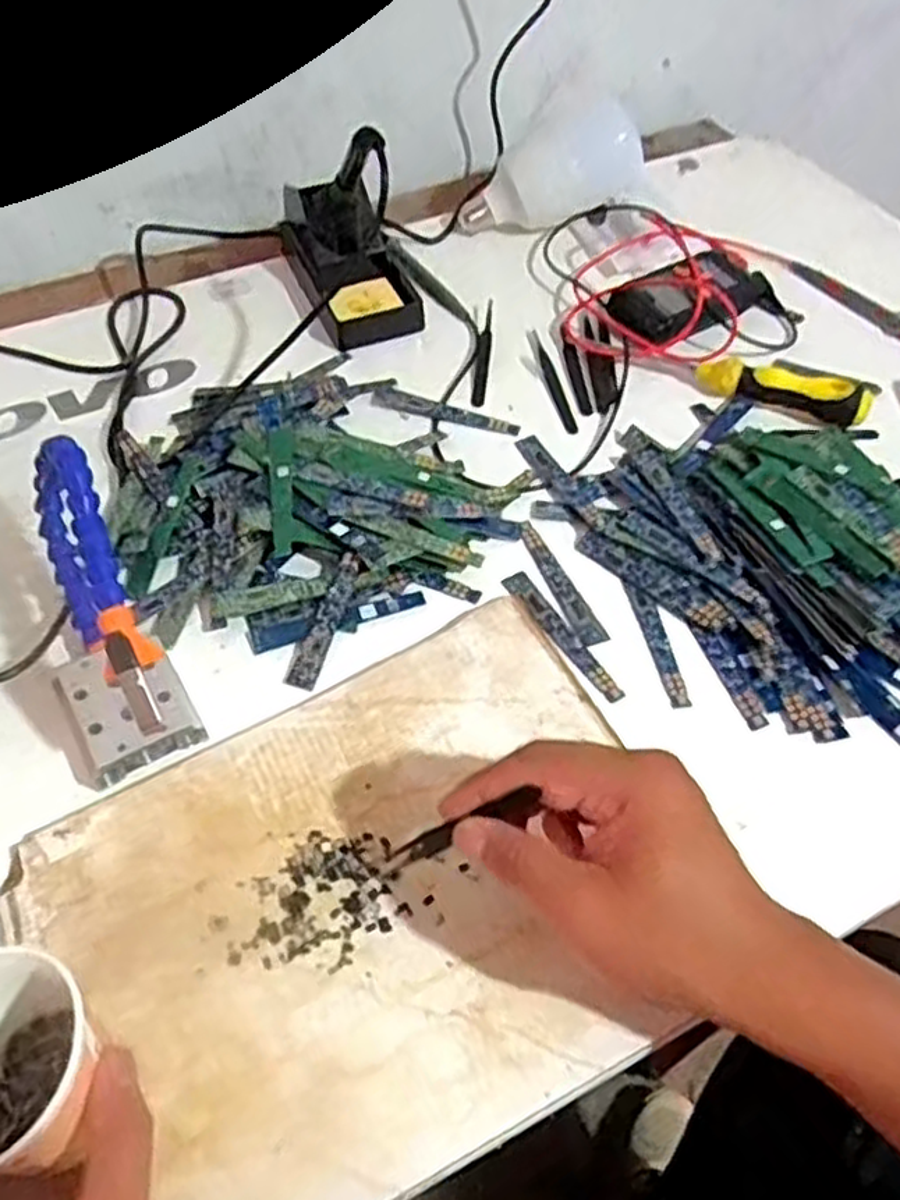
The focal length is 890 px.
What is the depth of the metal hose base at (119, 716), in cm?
46.4
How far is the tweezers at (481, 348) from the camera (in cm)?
66.0
